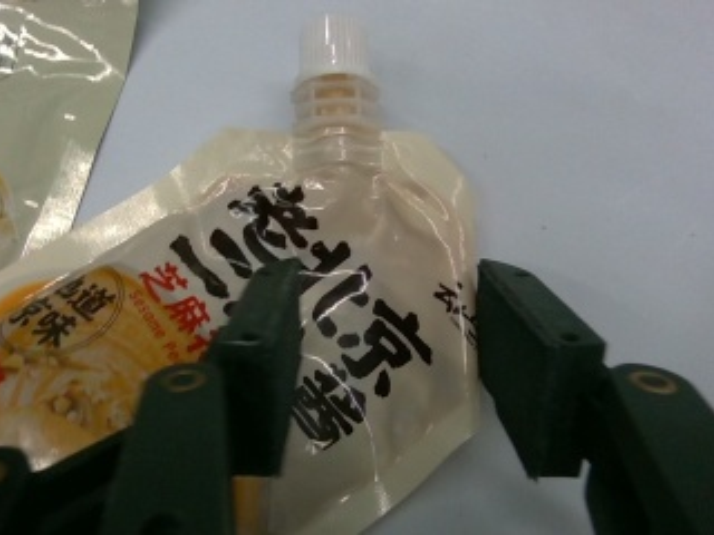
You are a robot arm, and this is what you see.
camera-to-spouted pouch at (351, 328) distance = 9cm
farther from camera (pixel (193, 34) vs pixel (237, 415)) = pixel (193, 34)
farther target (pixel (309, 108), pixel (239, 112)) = pixel (239, 112)
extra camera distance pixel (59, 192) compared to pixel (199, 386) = 6cm
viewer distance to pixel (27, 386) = 9cm
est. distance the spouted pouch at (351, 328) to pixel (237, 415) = 3cm
